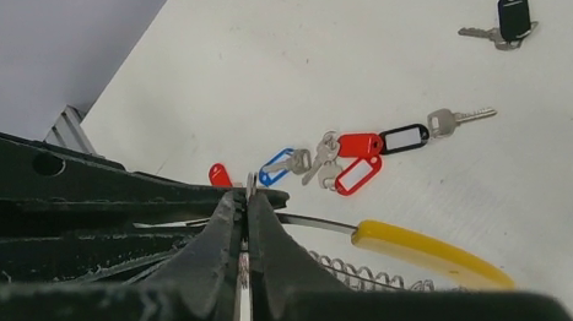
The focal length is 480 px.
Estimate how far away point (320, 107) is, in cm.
47.5
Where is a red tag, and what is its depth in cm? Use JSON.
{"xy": [362, 170], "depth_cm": 42.3}
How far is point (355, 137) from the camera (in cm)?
43.4
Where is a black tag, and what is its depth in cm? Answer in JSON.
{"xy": [512, 7], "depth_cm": 38.8}
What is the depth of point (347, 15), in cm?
49.2
